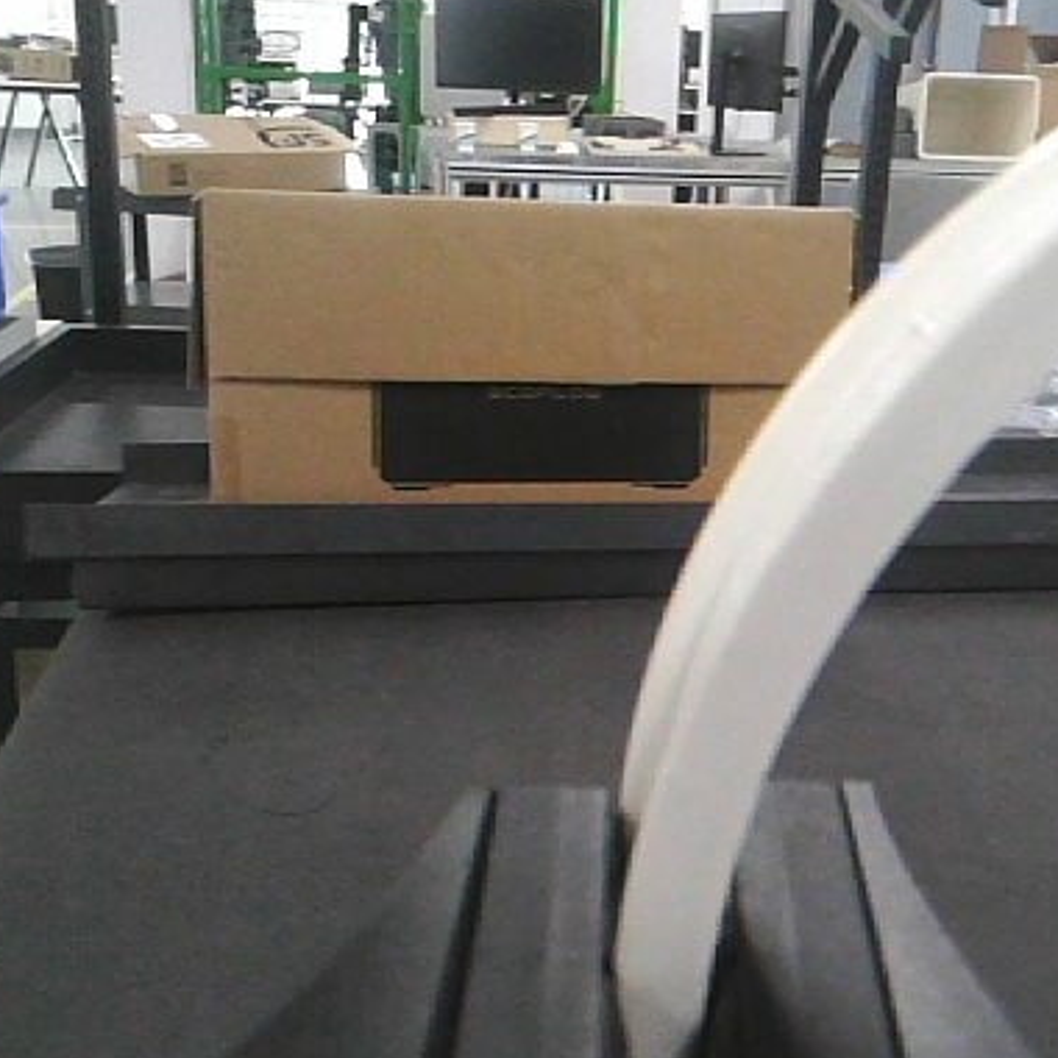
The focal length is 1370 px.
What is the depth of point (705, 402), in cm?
100.2
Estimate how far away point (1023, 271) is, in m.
0.080
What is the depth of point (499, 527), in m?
0.970
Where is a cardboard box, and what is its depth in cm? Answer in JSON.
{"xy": [563, 349], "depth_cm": 97.0}
